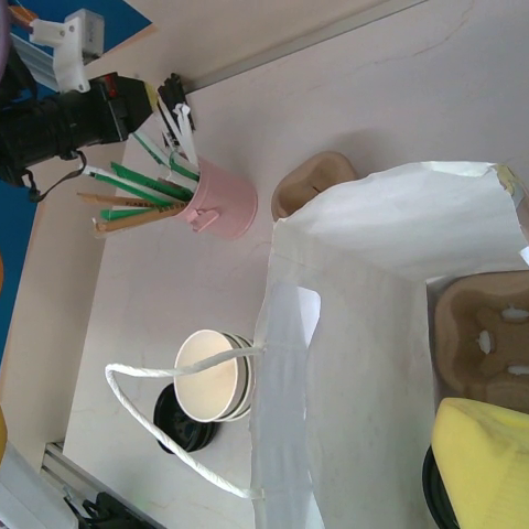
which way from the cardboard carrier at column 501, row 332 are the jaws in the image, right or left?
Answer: Left.
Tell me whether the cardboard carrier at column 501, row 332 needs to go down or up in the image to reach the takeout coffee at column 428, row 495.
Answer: Down.
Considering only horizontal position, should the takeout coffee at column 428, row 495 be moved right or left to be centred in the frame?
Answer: Left.
